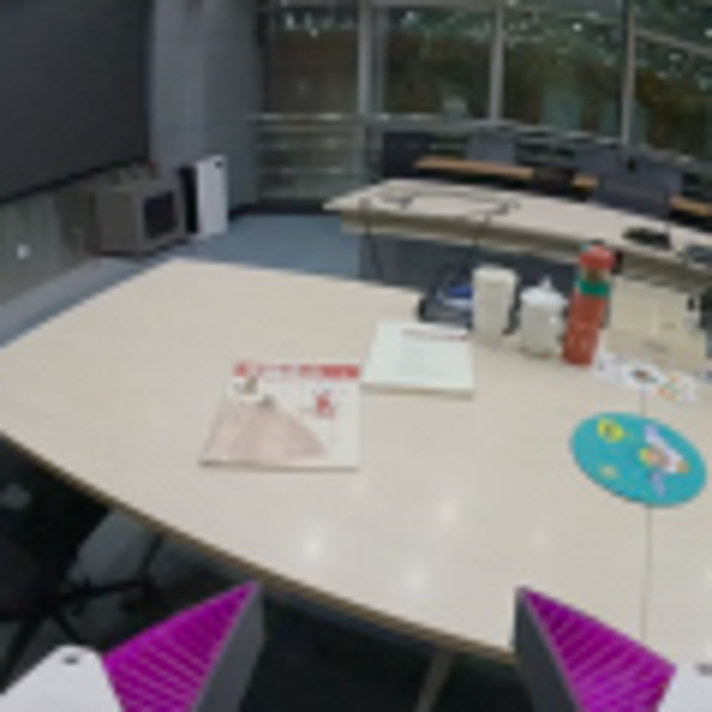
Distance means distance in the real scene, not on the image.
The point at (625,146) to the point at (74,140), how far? 5.07 m
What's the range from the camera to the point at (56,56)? 3.09 m
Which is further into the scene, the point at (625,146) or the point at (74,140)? the point at (625,146)
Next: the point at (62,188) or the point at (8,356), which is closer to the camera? the point at (8,356)
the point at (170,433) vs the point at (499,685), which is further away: the point at (499,685)
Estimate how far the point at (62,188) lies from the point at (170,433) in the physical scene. 4.03 m
